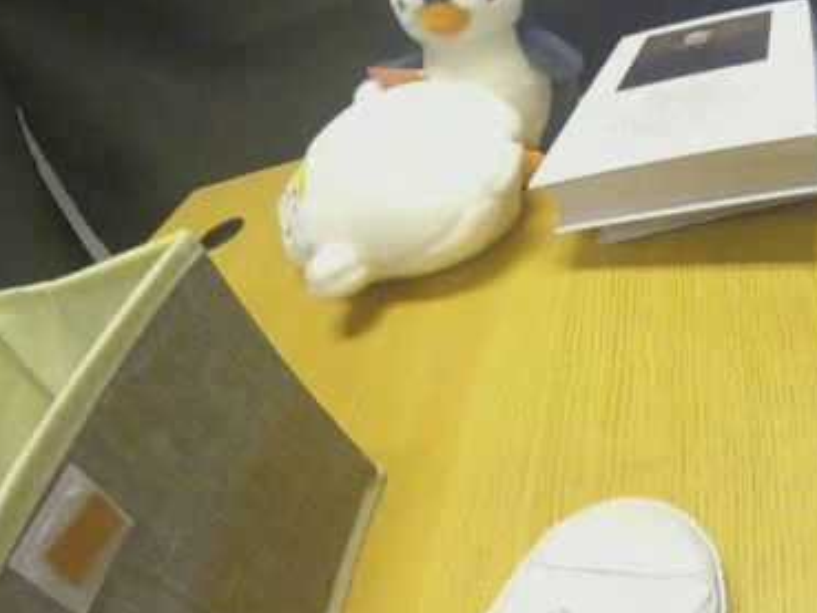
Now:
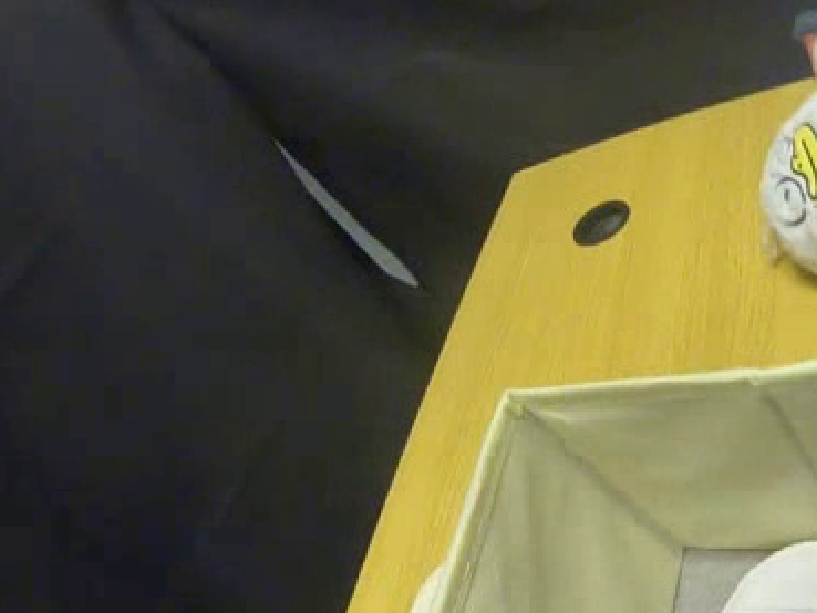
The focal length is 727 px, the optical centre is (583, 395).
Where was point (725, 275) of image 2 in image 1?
[267, 276]
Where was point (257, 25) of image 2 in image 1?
[36, 31]
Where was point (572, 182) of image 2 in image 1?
[225, 199]
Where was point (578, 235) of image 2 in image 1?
[204, 240]
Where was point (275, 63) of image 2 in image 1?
[41, 66]
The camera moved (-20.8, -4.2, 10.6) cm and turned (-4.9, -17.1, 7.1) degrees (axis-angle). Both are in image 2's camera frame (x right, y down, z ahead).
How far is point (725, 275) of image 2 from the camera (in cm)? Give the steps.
In image 1: (267, 276)
Lens distortion: too large to triangulate
Estimated depth ≈ 50.6 cm
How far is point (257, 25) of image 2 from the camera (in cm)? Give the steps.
In image 1: (36, 31)
Lens distortion: too large to triangulate
Estimated depth ≈ 69.2 cm
